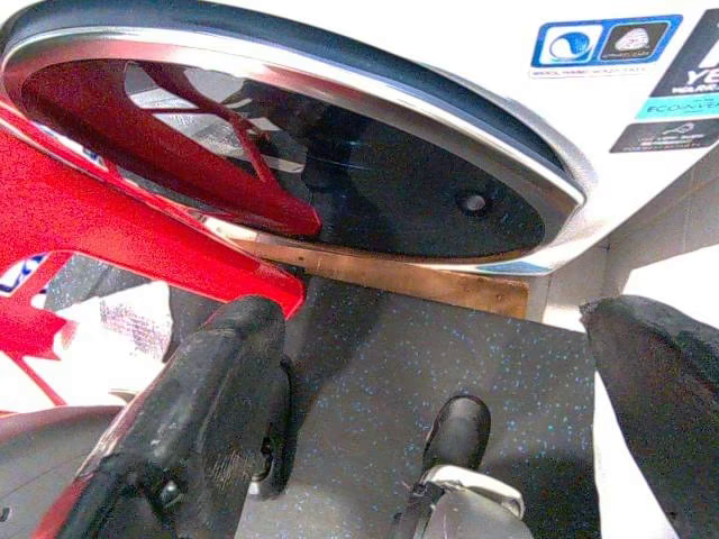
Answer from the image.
The scene depth at pixel (454, 394) is 61 cm.
Looking through the camera, pixel (549, 445) is about 58 cm away.
The scene depth at pixel (470, 144) is 21 cm.
Of the two, pixel (644, 408) and pixel (635, 209), the farther is pixel (635, 209).
Pixel (639, 80) lies at roughly 18 cm from the camera.
In camera coordinates, pixel (294, 40) has a depth of 19 cm.
